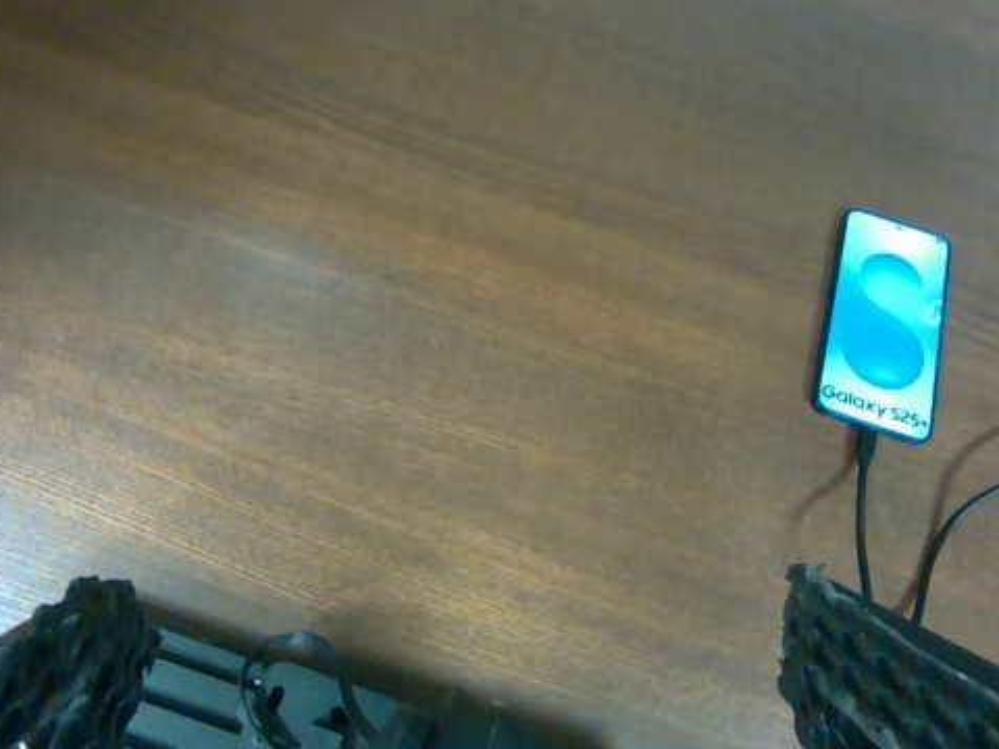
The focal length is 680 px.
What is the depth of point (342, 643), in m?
0.356
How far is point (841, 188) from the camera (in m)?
0.486
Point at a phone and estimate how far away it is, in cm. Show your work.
Pixel: (877, 367)
Edges: (828, 315), (941, 336)
Span in the image = √((941 − 828)² + (336 − 315)²) = 115 px
Physical span ≈ 7.7 cm
Distance = focal length × physical span / span in the image = 680 × 7.7 / 115 = 45.5 cm
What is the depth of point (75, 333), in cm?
39.5
